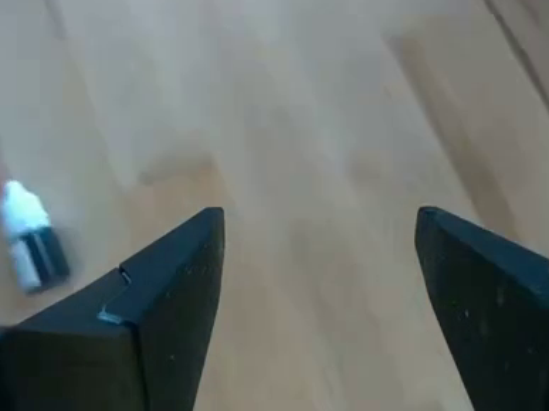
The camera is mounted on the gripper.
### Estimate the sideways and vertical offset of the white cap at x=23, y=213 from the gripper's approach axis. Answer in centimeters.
Left by 12.3 cm, down by 3.6 cm.

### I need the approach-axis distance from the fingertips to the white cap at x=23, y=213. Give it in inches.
3.0 in.

